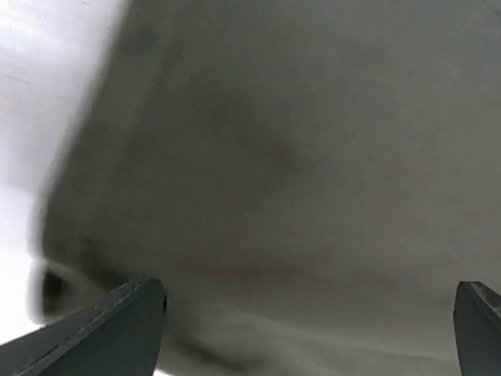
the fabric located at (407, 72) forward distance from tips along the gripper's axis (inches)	4
